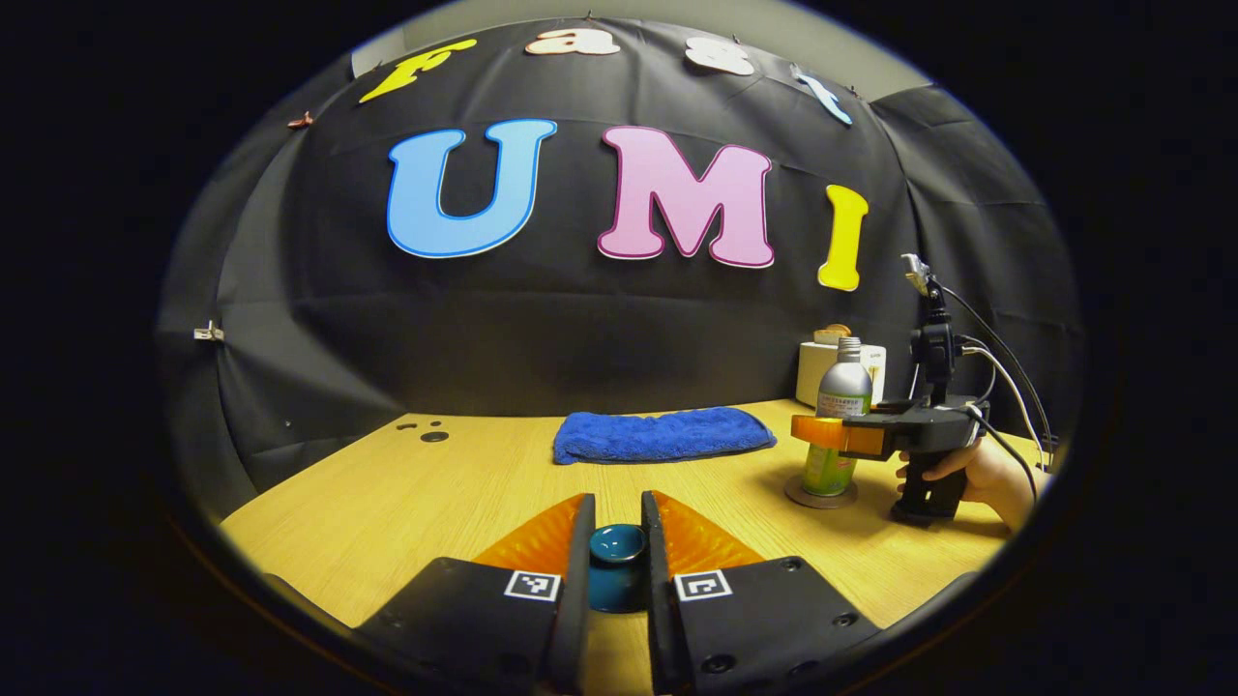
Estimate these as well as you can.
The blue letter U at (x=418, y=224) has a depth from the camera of 17 in.
